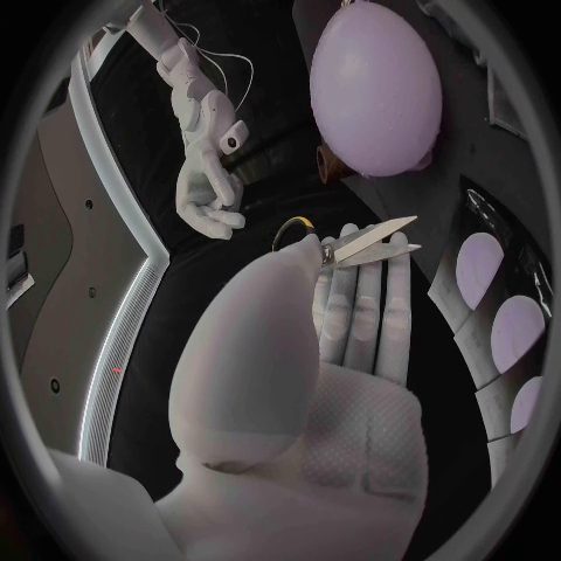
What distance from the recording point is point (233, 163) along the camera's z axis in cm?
113.9

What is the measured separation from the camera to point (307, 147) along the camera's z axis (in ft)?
3.676

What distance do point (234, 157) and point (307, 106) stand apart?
663 millimetres

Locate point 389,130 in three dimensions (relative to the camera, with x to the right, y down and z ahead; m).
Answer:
(0.100, -0.111, 0.101)

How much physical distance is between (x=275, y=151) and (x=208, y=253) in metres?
0.880

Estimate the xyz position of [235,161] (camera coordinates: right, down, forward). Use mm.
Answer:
(-386, -780, 1136)

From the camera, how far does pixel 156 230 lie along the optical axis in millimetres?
1302

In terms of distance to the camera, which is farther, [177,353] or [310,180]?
[310,180]

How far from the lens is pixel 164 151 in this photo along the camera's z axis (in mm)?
930

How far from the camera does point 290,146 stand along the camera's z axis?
1.111 meters

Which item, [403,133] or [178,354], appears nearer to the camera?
[403,133]

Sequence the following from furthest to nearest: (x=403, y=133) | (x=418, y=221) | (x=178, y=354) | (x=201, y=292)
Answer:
(x=201, y=292)
(x=178, y=354)
(x=418, y=221)
(x=403, y=133)

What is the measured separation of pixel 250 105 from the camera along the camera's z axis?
889 millimetres

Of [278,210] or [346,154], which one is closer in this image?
[346,154]

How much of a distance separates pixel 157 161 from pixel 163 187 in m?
0.199

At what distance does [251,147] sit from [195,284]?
96.2 cm

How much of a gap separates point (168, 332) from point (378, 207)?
1228 mm

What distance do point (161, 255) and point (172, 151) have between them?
85.2cm

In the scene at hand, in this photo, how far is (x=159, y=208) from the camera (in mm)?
1196

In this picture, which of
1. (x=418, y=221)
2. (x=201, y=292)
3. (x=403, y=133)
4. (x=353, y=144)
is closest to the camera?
(x=403, y=133)

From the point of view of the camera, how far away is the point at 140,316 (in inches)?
41.50

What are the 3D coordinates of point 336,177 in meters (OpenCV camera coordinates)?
(0.139, -0.214, 0.365)

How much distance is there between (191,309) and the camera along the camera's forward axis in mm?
940
